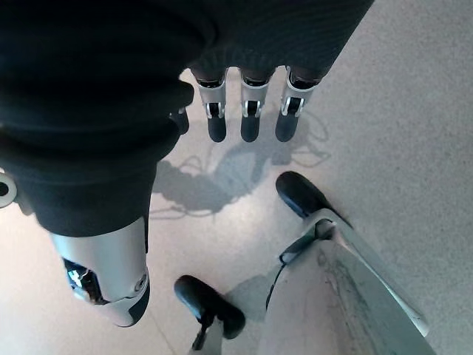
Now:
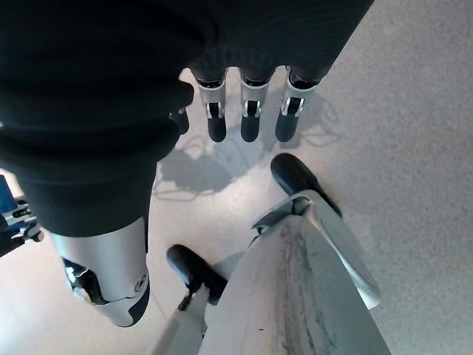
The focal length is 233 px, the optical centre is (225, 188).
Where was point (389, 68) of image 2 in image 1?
[382, 82]
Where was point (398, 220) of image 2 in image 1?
[412, 230]
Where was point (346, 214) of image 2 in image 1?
[359, 228]
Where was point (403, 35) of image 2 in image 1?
[391, 50]
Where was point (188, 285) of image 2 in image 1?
[199, 319]
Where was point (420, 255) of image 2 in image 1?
[439, 265]
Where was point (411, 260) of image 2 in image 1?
[431, 271]
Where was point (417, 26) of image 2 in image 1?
[404, 40]
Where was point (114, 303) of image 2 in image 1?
on the gripper
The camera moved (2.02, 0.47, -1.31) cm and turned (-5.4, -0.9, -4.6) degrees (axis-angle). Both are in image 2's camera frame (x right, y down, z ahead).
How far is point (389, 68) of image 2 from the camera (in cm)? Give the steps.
Match in image 1: (382, 82)
Lens distortion: small
With the camera's turn undone = (382, 82) rotated by (5.4, 0.9, 4.6) degrees = (404, 67)
Shift in x = 404 − 389 = 15 px
Pixels from centre = 404 − 225 = 179 px
Depth = (focal length × move right − pixels from centre × move ahead) / shift = (233 × 2.02 − 179 × (-1.31)) / 15 = (470.66 − (-234.49)) / 15 = 705.15 / 15 = 47.0 cm
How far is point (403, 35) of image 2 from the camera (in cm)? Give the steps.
Match in image 1: (391, 50)
Lens distortion: small
With the camera's turn undone = (391, 50) rotated by (5.4, 0.9, 4.6) degrees = (419, 32)
Shift in x = 419 − 403 = 16 px
Pixels from centre = 419 − 225 = 194 px
Depth = (focal length × move right − pixels from centre × move ahead) / shift = (233 × 2.02 − 194 × (-1.31)) / 16 = (470.66 − (-254.14)) / 16 = 724.8 / 16 = 45.3 cm
